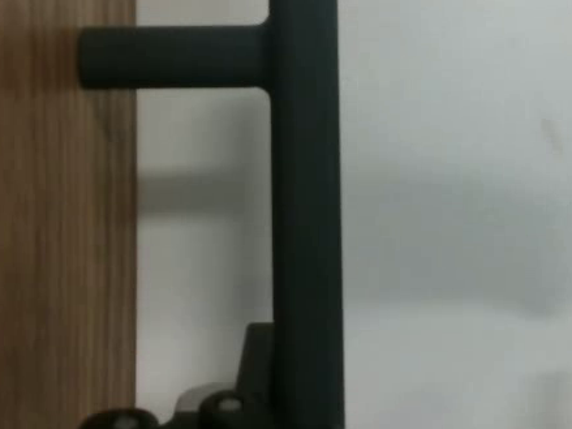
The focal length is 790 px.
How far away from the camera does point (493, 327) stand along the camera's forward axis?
24.0 centimetres

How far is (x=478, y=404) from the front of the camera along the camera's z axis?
0.240m

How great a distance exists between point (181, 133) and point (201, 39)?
0.102 meters

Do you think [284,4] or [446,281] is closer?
[284,4]

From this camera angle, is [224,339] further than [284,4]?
Yes

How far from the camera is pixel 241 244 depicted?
248 mm

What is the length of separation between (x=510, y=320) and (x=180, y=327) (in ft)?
0.334

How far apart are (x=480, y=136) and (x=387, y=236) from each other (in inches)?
1.67

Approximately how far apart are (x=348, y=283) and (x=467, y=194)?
4.6 cm

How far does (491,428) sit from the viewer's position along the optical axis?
239 millimetres

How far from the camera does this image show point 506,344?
24.0cm

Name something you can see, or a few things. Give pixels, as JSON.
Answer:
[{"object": "drawer handle", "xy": [305, 177]}]

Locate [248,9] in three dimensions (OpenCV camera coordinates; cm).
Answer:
(-1.2, -6.5, 25.0)

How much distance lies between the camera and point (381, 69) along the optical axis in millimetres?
245

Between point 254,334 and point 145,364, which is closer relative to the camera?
point 254,334

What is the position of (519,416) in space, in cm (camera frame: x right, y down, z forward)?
(7.1, 6.1, 23.8)

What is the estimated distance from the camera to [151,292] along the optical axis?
0.249 m

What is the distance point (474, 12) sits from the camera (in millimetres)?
243
